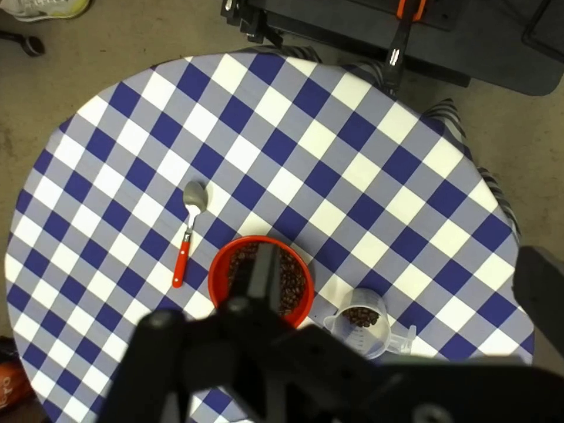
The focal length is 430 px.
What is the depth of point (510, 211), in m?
0.649
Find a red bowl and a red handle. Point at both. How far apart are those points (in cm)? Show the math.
Red bowl: pixel (221, 263), depth ≈ 65.3 cm
Red handle: pixel (181, 262), depth ≈ 70.2 cm
Gap in the image plane ≈ 7.5 cm
Depth gap = 70.2 - 65.3 = 4.9 cm
Distance = √(gap in the image plane² + depth gap²) = √(7.5² + 4.9²) = 9.0 cm
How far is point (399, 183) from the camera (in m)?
0.629
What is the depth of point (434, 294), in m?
0.660
